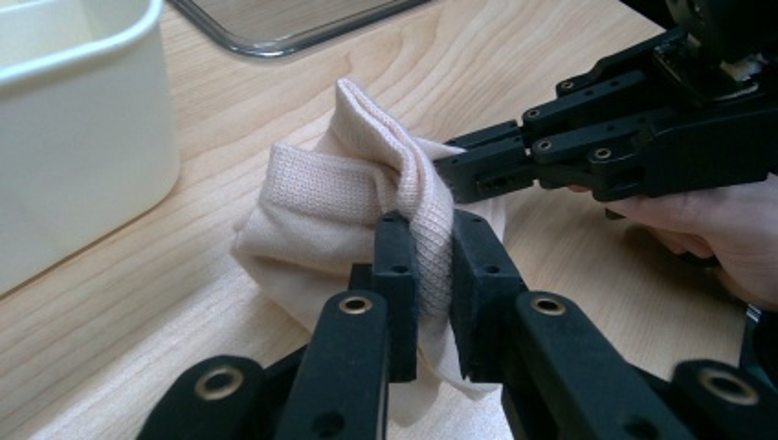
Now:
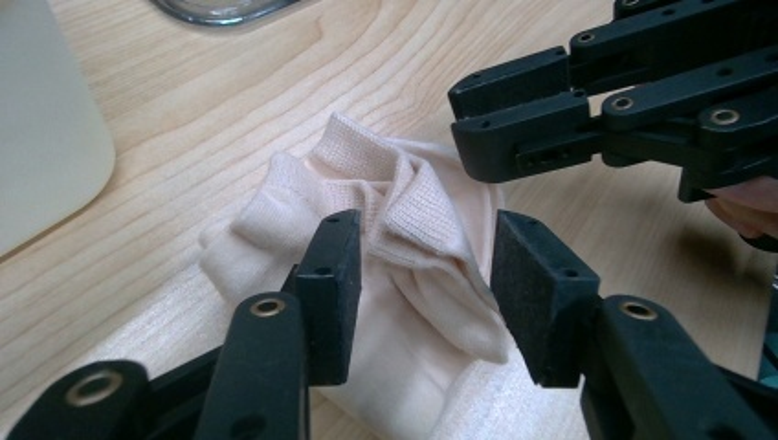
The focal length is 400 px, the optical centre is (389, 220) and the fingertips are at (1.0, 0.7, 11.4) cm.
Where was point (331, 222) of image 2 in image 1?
[387, 222]
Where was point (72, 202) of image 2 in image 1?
[144, 203]
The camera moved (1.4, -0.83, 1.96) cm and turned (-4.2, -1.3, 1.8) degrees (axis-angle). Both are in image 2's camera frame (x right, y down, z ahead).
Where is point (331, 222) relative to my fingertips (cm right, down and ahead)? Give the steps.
Match in image 1: (387, 222)
Lens distortion: small
Without the rotation = (387, 222) rotated by (4.2, 1.3, -1.8) degrees = (396, 193)
Disparity in x = 396 − 331 = 65 px
Pixels from centre = 396 − 389 = 7 px
Depth = (focal length × move right − pixels from centre × move ahead) ÷ disparity = (400 × 1.4 − 7 × 1.96) ÷ 65 = (560 − 13.72) ÷ 65 = 546.28 ÷ 65 = 8.4 cm
Right of the camera = (x − centre x) × depth ÷ focal length = (331 − 389) × 8.4 ÷ 400 = -1.2 cm
Down from the camera = (y − centre y) × depth ÷ focal length = (222 − 220) × 8.4 ÷ 400 = 0.0 cm
From the fingertips = (right, down, depth) − fingertips = (-1.2, 0.0, 8.4) − (1.0, 0.7, 11.4) = (-2.2, -0.7, -3.0) cm
Between the fingers? maybe
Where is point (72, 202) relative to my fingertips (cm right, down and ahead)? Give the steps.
Match in image 1: (144, 203)
Lens distortion: small
Without the rotation = (144, 203) rotated by (4.2, 1.3, -1.8) degrees = (154, 181)
Disparity in x = 154 − 72 = 82 px
Pixels from centre = 154 − 389 = -235 px
Depth = (focal length × move right − pixels from centre × move ahead) ÷ disparity = (400 × 1.4 − (-235) × 1.96) ÷ 82 = (560 − (-460.6)) ÷ 82 = 1020.6 ÷ 82 = 12.4 cm
Right of the camera ≈ -10.0 cm
Down from the camera ≈ -0.6 cm
From the fingertips = (right, down, depth) − fingertips = (-10.0, -0.6, 12.4) − (1.0, 0.7, 11.4) = (-11.0, -1.3, 1.0) cm
Between the fingers? no
